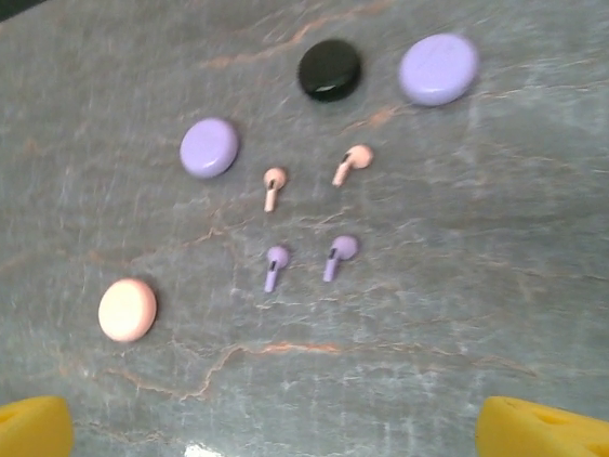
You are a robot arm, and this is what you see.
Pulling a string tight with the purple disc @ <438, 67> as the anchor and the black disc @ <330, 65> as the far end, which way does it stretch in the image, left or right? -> left
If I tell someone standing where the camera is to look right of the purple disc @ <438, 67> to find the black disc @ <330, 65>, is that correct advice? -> no
